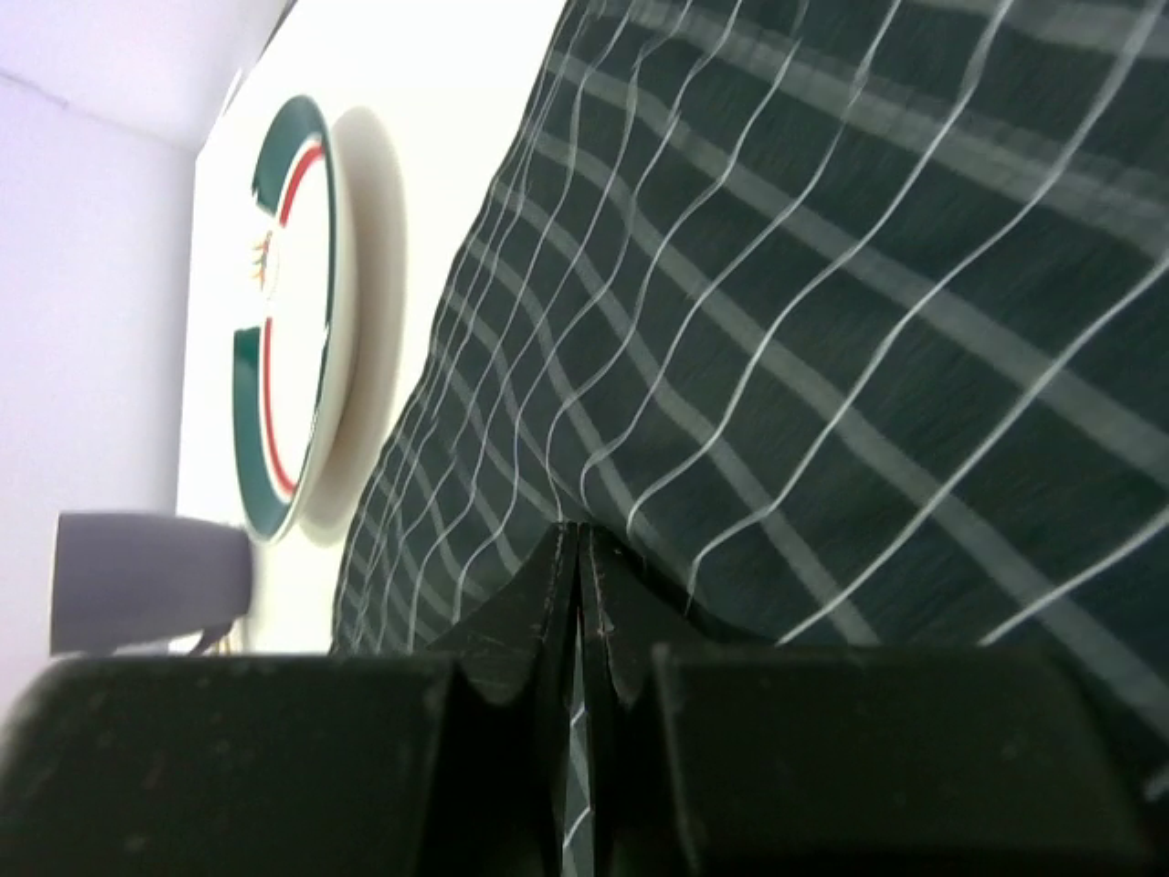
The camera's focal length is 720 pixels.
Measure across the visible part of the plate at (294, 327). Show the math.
True size ≈ 18.5 cm
Edges: (279, 535), (310, 102)
Apparent size = √((310 − 279)² + (535 − 102)²) = 434 px
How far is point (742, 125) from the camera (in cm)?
12.6
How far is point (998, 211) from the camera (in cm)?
8.8
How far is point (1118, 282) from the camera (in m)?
0.08
